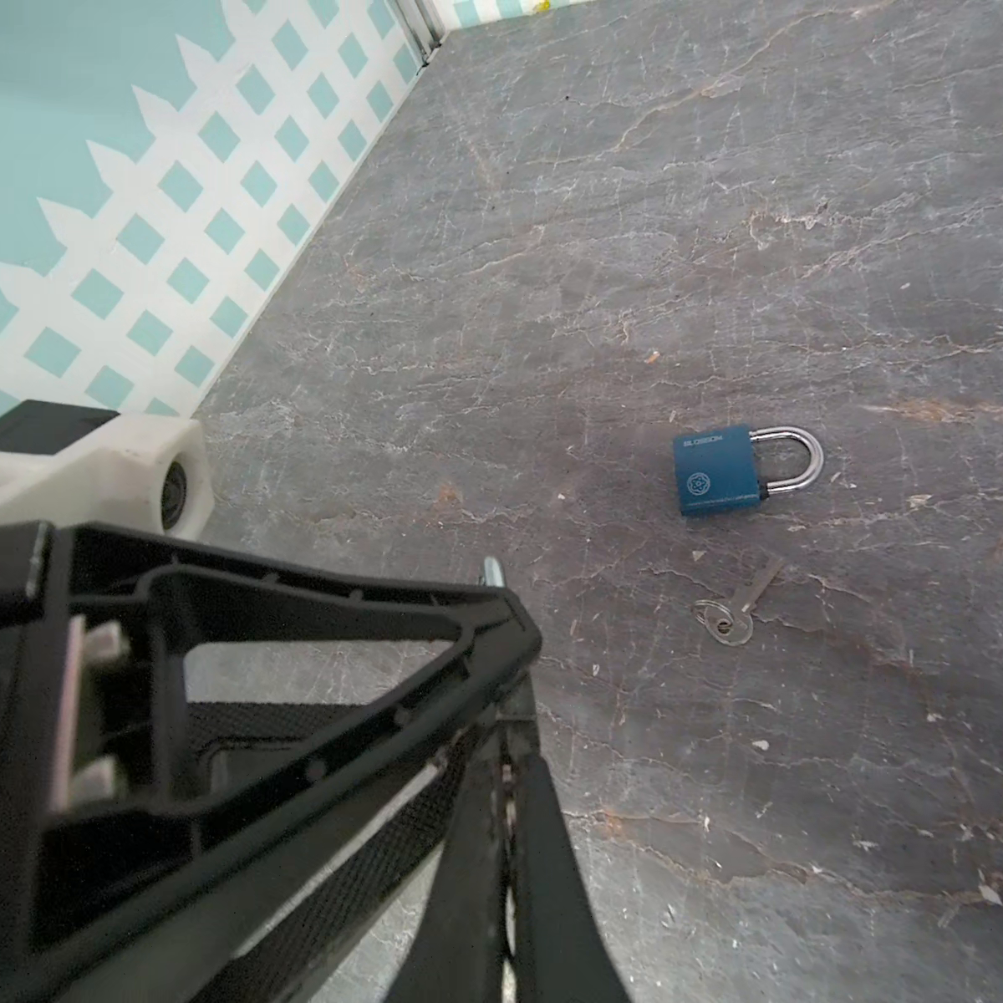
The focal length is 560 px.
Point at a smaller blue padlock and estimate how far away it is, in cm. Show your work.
Position in the image: (715, 457)
Edges: (741, 424), (755, 505)
Span in the image = √((755 - 741)² + (505 - 424)²) = 82 px
Actual span ≈ 3.6 cm
Distance = focal length · actual span / span in the image = 560 · 3.6 / 82 = 24.6 cm
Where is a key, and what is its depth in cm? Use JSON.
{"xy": [725, 621], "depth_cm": 24.0}
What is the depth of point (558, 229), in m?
0.397
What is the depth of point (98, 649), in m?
0.078
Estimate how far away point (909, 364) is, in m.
0.254
